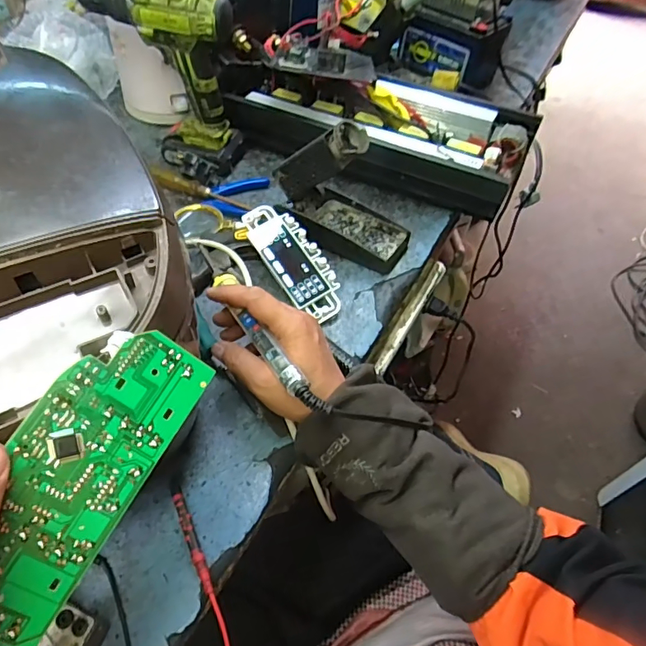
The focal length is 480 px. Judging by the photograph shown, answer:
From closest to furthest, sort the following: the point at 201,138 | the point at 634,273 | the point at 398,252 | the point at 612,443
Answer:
the point at 398,252 < the point at 201,138 < the point at 612,443 < the point at 634,273

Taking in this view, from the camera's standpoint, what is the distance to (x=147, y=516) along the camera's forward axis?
395 mm

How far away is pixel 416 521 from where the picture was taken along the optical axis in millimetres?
387

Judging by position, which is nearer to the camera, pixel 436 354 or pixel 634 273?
pixel 436 354

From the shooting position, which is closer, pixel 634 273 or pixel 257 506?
pixel 257 506

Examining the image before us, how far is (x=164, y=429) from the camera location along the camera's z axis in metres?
0.238

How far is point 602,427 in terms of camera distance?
1.430m

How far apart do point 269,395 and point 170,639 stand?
0.199 m

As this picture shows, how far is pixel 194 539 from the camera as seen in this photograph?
376 millimetres

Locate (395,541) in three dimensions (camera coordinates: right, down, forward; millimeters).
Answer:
(63, 192, 421)

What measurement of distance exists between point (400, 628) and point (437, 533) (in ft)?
0.607

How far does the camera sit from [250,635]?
1.514 feet

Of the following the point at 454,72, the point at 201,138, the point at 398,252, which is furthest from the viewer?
the point at 454,72

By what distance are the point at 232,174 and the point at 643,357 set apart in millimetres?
1527

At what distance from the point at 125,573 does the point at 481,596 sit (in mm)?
282

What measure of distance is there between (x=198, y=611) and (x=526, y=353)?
4.823 feet

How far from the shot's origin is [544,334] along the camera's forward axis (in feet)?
5.385

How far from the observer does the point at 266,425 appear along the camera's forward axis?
45.6 cm

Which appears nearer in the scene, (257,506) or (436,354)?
(257,506)

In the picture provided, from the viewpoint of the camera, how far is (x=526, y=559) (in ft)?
1.236

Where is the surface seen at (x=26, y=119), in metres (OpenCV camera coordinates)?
(-0.189, -0.129, 0.300)

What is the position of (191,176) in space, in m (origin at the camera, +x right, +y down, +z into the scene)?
(-0.180, -0.196, 0.653)

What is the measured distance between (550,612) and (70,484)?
0.324m
